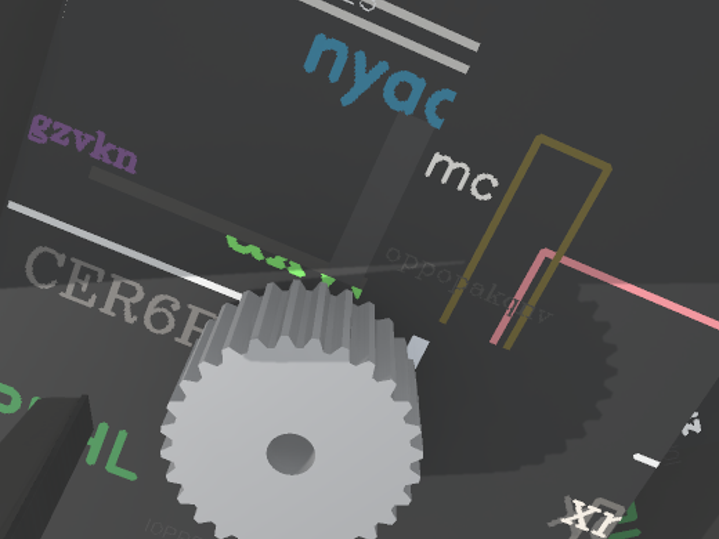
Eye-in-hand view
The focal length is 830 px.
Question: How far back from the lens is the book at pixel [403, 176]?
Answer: 14.4cm.

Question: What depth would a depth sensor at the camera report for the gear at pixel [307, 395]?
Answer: 13.4cm.

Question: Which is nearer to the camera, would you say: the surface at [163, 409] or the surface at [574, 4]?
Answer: The surface at [574, 4].

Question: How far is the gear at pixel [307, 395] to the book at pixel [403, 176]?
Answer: 4.1cm.

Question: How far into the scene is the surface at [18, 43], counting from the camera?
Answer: 16.0cm.

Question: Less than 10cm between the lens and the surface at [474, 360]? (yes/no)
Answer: No.

